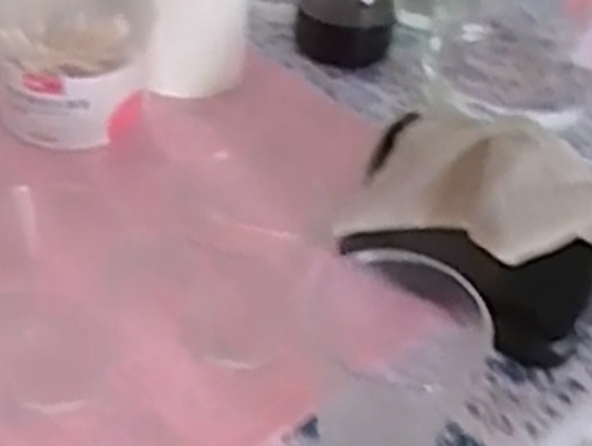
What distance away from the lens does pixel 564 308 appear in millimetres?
537

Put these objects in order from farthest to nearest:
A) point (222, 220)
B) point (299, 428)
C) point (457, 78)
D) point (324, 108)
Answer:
point (457, 78) > point (324, 108) > point (222, 220) > point (299, 428)

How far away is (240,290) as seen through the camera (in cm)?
53.9

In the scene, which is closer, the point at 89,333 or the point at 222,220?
the point at 89,333

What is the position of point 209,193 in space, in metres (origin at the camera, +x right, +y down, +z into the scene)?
(-0.048, -0.017, 0.578)

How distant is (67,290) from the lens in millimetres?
523

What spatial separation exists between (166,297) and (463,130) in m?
0.173

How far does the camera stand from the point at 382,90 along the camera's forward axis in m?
0.732

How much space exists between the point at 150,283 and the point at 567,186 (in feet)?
0.701

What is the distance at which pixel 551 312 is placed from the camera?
0.539m

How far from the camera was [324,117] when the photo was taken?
2.083ft

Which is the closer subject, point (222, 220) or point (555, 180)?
point (555, 180)

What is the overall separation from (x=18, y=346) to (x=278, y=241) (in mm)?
145

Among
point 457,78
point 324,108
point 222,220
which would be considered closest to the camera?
point 222,220

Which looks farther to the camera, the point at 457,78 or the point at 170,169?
the point at 457,78

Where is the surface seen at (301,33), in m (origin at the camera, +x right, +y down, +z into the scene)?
(0.004, -0.137, 0.743)

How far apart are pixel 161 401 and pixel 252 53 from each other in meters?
0.318

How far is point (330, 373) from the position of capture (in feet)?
1.683

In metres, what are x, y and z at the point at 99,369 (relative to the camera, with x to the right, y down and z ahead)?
(-0.094, 0.070, 0.499)

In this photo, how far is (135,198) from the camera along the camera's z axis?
579 millimetres

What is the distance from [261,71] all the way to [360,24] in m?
0.082

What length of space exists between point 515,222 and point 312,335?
0.115 meters

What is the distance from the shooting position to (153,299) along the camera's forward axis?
0.530 meters
